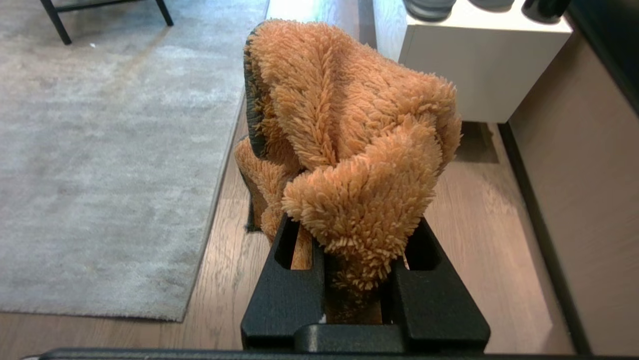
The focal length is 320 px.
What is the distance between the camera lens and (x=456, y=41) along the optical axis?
0.781 metres

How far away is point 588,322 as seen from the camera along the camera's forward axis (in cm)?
69.3

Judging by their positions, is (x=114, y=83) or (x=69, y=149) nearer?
(x=69, y=149)

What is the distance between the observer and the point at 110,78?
118.6 centimetres

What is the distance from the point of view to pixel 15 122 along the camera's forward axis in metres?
1.052

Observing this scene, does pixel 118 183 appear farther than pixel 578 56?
Yes

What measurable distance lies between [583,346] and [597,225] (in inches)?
10.92

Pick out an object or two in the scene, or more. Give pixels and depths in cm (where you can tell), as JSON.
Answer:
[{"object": "orange fuzzy cloth", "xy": [349, 125]}, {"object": "floor", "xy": [479, 250], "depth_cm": 88.4}]

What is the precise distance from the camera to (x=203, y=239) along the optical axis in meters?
0.860

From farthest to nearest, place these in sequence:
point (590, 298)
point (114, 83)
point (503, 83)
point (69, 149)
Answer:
point (114, 83) → point (69, 149) → point (503, 83) → point (590, 298)

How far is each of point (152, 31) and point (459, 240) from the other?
1441mm

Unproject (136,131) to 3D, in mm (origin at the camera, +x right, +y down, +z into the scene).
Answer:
(-604, -149, 1056)

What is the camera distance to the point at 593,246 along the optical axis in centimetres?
69.3

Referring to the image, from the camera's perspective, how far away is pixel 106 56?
1252mm

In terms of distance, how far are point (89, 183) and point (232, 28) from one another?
86.2 cm

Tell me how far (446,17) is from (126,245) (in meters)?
1.008

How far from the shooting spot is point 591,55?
2.415 feet

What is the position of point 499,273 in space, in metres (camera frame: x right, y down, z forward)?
(0.498, 0.264, 0.849)
